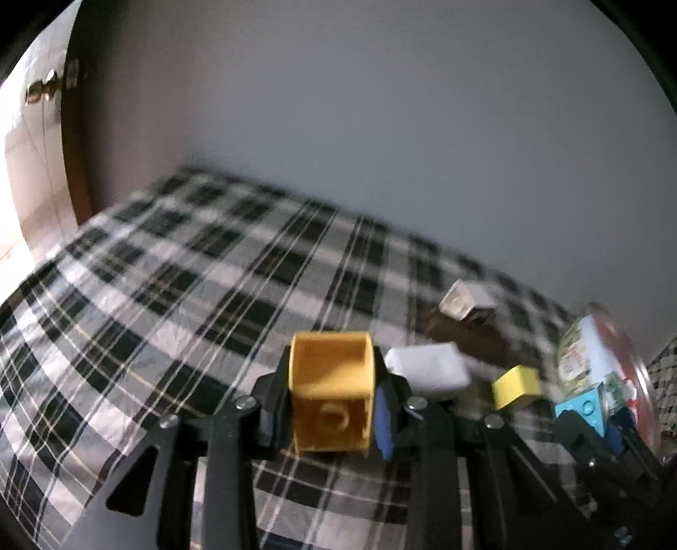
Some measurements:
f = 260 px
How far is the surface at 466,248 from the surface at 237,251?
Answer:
28.6 centimetres.
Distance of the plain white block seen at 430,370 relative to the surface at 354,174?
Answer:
24.9 centimetres.
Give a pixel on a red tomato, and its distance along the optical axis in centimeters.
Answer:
Red tomato not visible.
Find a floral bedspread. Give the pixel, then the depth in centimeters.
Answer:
No floral bedspread in view.
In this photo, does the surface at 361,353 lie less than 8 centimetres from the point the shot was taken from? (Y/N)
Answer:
N.
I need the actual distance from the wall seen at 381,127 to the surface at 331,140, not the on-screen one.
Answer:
6.3 centimetres.
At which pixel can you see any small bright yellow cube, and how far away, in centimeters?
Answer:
517,386, 14.4 centimetres
